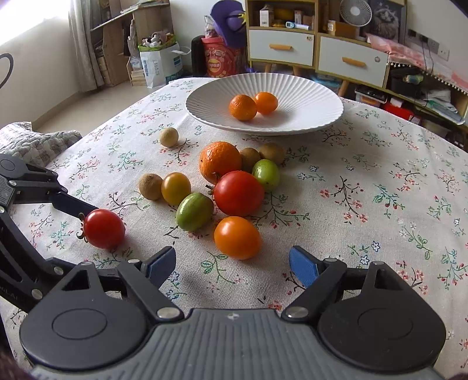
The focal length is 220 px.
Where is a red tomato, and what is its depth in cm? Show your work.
Location: (237, 194)
Edge pixels: (221, 177), (255, 211)
Size in pixels = √((255 - 221)² + (211 - 177)²) = 48 px
True size ≈ 3.8 cm
Depth = focal length · true size / size in pixels = 220 · 3.8 / 48 = 17.4 cm
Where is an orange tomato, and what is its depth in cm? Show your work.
Location: (237, 239)
Edge pixels: (216, 227), (260, 249)
Size in pixels = √((260 - 216)² + (249 - 227)²) = 49 px
True size ≈ 3.4 cm
Depth = focal length · true size / size in pixels = 220 · 3.4 / 49 = 15.3 cm
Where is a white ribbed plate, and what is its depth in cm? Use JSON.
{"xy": [307, 107], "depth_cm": 27.4}
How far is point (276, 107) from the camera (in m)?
0.29
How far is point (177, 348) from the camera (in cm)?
4.1
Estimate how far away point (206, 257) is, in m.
0.16
